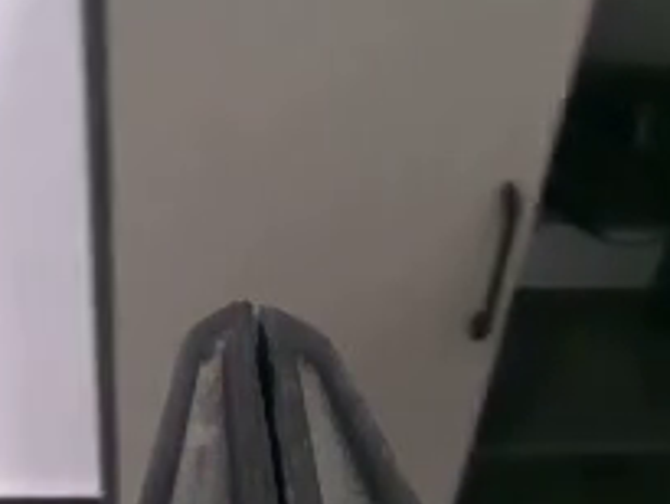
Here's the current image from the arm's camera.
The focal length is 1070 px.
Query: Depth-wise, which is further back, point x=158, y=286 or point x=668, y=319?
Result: point x=668, y=319
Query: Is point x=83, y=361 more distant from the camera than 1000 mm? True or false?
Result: False.
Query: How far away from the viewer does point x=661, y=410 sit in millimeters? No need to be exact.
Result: 811
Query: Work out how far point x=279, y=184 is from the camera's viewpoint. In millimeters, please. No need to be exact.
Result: 510
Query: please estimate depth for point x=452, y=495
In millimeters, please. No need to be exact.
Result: 675
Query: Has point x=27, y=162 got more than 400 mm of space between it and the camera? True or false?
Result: True.
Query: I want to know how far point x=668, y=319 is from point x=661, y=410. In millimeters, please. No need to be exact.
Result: 87
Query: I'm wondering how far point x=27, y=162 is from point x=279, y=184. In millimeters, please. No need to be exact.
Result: 300
